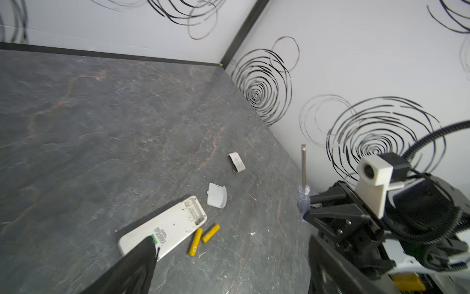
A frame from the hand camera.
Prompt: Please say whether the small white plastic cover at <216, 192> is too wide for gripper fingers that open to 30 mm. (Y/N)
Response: Y

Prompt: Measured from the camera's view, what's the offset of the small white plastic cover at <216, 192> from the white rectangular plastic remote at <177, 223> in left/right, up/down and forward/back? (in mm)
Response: right 57, then up 25, then forward 98

